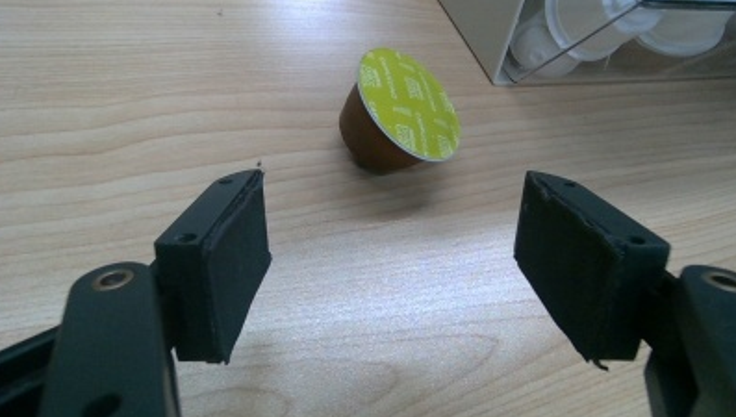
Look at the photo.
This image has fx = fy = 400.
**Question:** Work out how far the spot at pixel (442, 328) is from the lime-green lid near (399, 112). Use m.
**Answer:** Looks like 0.083 m.

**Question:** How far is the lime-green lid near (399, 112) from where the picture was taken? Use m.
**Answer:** 0.154 m.

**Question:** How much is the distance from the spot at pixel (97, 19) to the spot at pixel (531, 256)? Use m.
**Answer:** Roughly 0.238 m.

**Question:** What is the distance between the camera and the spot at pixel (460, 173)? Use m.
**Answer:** The camera is 0.192 m from the spot at pixel (460, 173).

